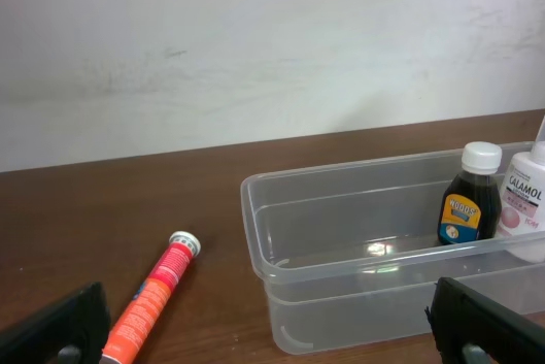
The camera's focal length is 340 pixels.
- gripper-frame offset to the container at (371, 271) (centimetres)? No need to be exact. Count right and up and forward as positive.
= (6, -8, 10)
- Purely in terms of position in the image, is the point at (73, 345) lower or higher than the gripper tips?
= lower
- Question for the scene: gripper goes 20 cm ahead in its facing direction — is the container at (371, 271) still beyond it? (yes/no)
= no
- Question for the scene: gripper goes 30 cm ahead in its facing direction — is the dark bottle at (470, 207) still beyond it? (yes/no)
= no
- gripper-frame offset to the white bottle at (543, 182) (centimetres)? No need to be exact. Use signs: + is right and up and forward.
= (24, -6, 20)
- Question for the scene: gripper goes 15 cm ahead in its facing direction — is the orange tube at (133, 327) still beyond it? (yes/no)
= no
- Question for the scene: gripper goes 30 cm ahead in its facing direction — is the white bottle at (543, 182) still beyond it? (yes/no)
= no
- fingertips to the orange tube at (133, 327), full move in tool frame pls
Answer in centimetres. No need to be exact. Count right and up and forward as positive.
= (-11, -15, 11)
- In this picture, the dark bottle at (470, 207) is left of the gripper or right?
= right
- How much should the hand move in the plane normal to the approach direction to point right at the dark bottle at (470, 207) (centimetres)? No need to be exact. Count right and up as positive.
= (19, -9)
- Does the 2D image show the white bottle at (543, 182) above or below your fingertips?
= above
